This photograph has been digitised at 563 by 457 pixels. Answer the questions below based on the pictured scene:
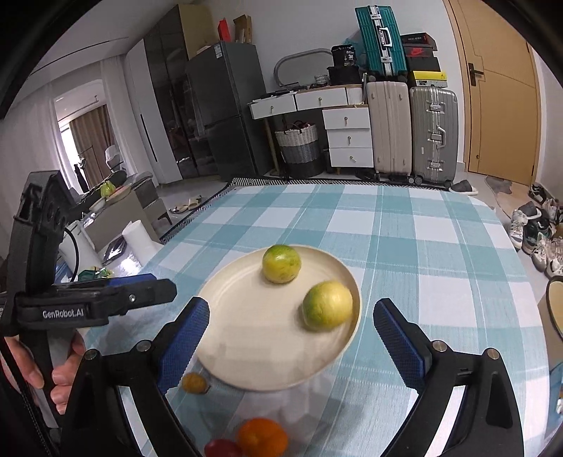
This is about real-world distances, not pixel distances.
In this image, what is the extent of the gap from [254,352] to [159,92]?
3.716 metres

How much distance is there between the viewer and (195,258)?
0.386m

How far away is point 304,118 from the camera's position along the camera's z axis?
204.5cm

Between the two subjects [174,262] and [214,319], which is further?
[174,262]

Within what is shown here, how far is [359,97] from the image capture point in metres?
1.526

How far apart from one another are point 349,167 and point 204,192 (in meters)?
1.713

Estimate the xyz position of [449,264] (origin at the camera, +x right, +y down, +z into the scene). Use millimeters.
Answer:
(227, 31, 251)

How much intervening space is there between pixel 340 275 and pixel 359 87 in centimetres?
192.9

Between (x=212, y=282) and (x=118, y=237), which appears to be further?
(x=118, y=237)

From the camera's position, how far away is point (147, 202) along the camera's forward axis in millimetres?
1447

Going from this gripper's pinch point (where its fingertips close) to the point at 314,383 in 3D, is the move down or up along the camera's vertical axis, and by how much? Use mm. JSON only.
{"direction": "down", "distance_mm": 99}

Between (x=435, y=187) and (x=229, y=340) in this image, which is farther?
(x=435, y=187)

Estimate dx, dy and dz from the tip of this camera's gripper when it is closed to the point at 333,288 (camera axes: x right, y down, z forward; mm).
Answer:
(41, 8, 83)

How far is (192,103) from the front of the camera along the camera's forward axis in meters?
2.299

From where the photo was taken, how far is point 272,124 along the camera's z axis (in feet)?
7.396

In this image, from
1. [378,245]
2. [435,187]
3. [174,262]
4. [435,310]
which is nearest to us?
[435,310]

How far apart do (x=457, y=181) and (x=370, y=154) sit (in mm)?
940

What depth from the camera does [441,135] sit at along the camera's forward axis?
53.24 inches

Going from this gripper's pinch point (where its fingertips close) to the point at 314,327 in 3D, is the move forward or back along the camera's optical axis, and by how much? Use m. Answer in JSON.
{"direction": "forward", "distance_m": 0.078}

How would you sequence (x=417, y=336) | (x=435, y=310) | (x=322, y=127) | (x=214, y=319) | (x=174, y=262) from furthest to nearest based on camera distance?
(x=322, y=127) > (x=174, y=262) > (x=214, y=319) > (x=435, y=310) > (x=417, y=336)

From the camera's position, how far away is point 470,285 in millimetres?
212

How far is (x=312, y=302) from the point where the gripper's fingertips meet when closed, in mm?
83

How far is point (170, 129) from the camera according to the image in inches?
104.70

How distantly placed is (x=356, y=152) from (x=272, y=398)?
208.5cm

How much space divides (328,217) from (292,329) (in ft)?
0.794

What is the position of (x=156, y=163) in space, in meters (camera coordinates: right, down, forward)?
(-2.238, -1.313, 2.883)

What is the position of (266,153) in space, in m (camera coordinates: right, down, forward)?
(-0.309, -1.114, 2.492)
